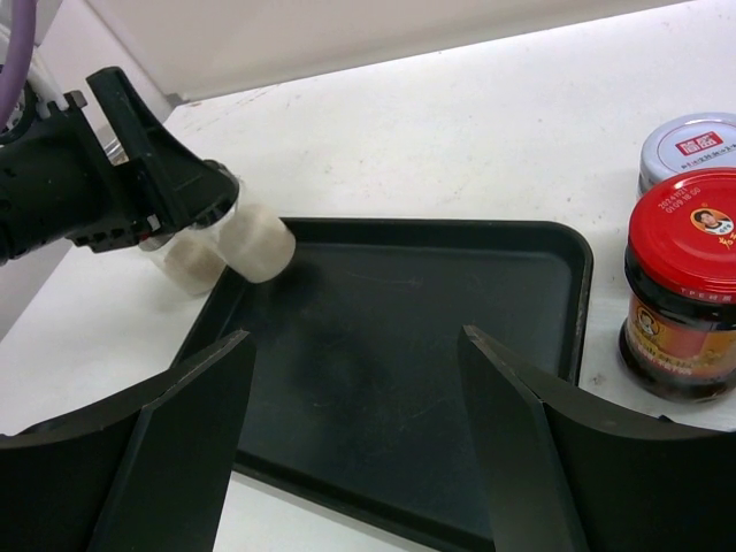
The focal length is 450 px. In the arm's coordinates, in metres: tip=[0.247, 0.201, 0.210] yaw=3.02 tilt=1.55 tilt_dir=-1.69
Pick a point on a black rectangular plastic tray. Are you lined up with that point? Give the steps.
Black rectangular plastic tray: at (357, 426)
Where the gripper would land if it went straight down: (480, 483)
Offset right in the image ~ -0.085 m
Offset up in the image ~ 0.050 m
Image right, in the arm's axes = (cos(yaw), sin(yaw)) = (cos(3.02), sin(3.02)) = (-0.993, 0.121)
Image up, in the arm's axes = (-sin(yaw), cos(yaw)) = (-0.121, -0.993)
Move = offset right * image right + offset up * image up = -0.085 * (-0.993, 0.121) + 0.050 * (-0.121, -0.993) = (0.078, -0.060) m
Target = tip + move = (0.247, 0.201) + (0.078, -0.060) = (0.325, 0.141) m
Distance to move = sqrt(0.078**2 + (-0.060)**2) = 0.098 m
Lined up (within 0.02 m)? 0.098 >= 0.02, so no
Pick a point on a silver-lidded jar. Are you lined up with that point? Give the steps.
Silver-lidded jar: at (698, 140)
Where the gripper would land if it went straight down: (480, 483)
Offset right in the image ~ 0.170 m
Offset up in the image ~ 0.140 m
Image right, in the arm's axes = (cos(yaw), sin(yaw)) = (cos(3.02), sin(3.02)) = (-0.993, 0.121)
Image up, in the arm's axes = (-sin(yaw), cos(yaw)) = (-0.121, -0.993)
Move = offset right * image right + offset up * image up = 0.170 * (-0.993, 0.121) + 0.140 * (-0.121, -0.993) = (-0.186, -0.118) m
Target = tip + move = (0.247, 0.201) + (-0.186, -0.118) = (0.061, 0.083) m
Distance to move = sqrt((-0.186)**2 + (-0.118)**2) = 0.220 m
Lined up (within 0.02 m)? 0.220 >= 0.02, so no
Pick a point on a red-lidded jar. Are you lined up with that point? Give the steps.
Red-lidded jar: at (679, 332)
Where the gripper would land if it went straight down: (480, 483)
Offset right in the image ~ 0.118 m
Offset up in the image ~ 0.032 m
Image right, in the arm's axes = (cos(yaw), sin(yaw)) = (cos(3.02), sin(3.02)) = (-0.993, 0.121)
Image up, in the arm's axes = (-sin(yaw), cos(yaw)) = (-0.121, -0.993)
Move = offset right * image right + offset up * image up = 0.118 * (-0.993, 0.121) + 0.032 * (-0.121, -0.993) = (-0.121, -0.017) m
Target = tip + move = (0.247, 0.201) + (-0.121, -0.017) = (0.126, 0.184) m
Distance to move = sqrt((-0.121)**2 + (-0.017)**2) = 0.122 m
Lined up (within 0.02 m)? 0.122 >= 0.02, so no
